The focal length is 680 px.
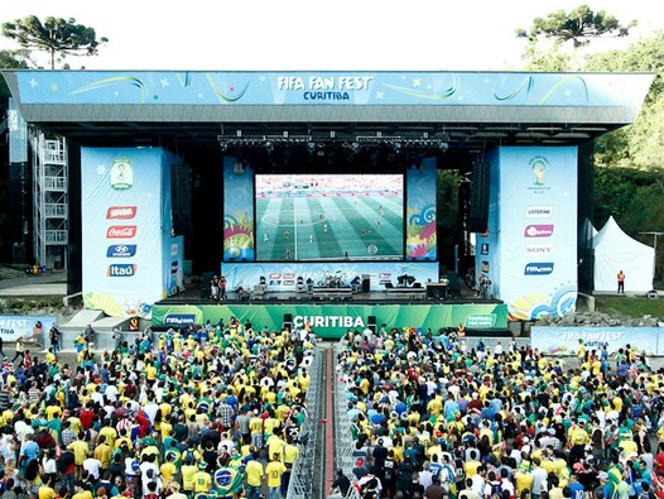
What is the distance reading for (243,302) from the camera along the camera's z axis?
2573 centimetres

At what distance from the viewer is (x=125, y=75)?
85.4 ft

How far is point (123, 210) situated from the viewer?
92.7ft

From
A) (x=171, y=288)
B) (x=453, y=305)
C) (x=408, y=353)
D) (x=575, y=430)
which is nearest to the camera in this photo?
(x=575, y=430)

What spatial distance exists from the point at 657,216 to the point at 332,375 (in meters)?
27.5

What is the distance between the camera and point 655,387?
46.3 feet

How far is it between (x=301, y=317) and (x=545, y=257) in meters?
10.7

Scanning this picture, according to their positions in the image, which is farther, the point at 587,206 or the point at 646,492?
the point at 587,206

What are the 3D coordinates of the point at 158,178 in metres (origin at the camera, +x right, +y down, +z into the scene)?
(-7.19, -2.93, 28.33)

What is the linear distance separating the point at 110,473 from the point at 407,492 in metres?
3.91

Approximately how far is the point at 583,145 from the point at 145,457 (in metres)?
25.9

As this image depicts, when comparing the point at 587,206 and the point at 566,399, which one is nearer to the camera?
the point at 566,399

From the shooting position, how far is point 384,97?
85.5 feet

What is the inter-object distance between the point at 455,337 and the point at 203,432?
1150 centimetres

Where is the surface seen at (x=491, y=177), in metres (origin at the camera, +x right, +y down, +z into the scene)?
(6.92, -3.12, 29.38)

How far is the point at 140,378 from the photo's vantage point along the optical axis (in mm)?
15763

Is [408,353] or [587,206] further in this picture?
[587,206]

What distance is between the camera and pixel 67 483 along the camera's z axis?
10.2 metres

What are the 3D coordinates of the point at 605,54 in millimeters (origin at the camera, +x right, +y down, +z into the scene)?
(19679, -13997, 48774)

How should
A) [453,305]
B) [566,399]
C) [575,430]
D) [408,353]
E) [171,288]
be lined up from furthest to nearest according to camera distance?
[171,288] → [453,305] → [408,353] → [566,399] → [575,430]

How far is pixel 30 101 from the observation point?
1030 inches

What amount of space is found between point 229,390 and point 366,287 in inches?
683

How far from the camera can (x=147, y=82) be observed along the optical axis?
25990mm
